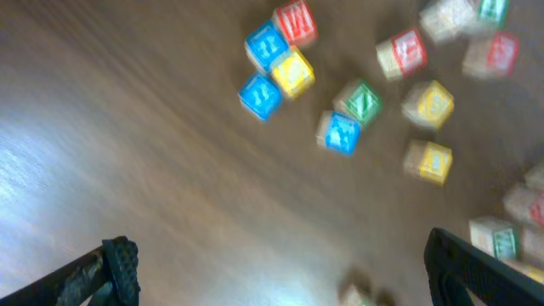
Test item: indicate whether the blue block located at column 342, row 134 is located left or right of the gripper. Right.
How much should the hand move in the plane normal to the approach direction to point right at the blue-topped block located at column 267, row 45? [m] It's 0.005 meters left and 0.050 meters up.
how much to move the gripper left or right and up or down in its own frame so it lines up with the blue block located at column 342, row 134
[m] It's 0.070 meters right and 0.032 meters down in the gripper's frame.
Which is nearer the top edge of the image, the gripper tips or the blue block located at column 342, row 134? The blue block located at column 342, row 134 is closer to the top edge than the gripper tips.
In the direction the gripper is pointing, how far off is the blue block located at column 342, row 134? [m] 0.185 meters or so.
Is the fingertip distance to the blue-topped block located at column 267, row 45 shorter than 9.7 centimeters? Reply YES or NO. NO
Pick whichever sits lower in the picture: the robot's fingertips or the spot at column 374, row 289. The spot at column 374, row 289 is lower in the picture.
